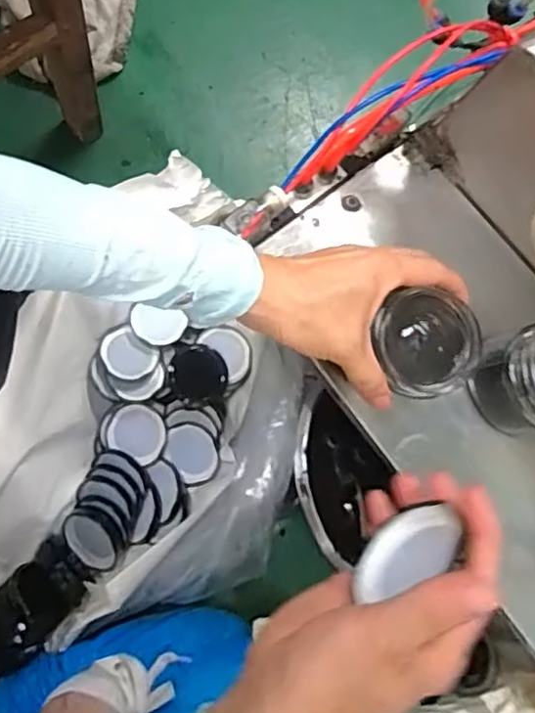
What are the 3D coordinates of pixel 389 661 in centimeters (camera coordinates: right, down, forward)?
(4.6, 12.1, 30.7)

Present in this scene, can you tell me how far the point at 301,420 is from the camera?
69.9cm

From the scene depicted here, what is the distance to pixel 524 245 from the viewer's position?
1.577ft

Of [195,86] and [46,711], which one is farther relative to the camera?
[195,86]

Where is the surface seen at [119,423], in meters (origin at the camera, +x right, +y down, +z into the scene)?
(-0.160, 0.067, 0.673)

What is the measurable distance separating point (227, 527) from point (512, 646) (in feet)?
0.955

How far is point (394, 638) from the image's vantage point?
307 millimetres

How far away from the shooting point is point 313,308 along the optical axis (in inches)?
13.49

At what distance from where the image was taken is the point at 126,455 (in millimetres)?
669

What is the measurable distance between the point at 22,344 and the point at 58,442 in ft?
0.375

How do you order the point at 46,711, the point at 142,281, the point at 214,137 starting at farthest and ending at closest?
the point at 214,137
the point at 46,711
the point at 142,281

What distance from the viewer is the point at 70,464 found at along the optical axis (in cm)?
65.4

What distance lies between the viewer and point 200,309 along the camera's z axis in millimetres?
340

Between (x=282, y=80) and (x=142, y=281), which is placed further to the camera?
(x=282, y=80)

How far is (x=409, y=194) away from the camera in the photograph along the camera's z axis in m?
0.484

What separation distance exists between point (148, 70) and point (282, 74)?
0.182 metres

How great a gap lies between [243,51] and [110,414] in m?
0.510

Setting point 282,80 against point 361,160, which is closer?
point 361,160

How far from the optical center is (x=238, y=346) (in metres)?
0.690

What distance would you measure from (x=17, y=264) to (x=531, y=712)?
0.621 m

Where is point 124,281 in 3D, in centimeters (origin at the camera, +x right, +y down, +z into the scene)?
(-7.2, -3.8, 30.3)

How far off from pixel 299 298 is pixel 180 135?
49.7 centimetres

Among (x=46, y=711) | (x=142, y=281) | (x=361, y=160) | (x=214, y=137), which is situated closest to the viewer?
(x=142, y=281)
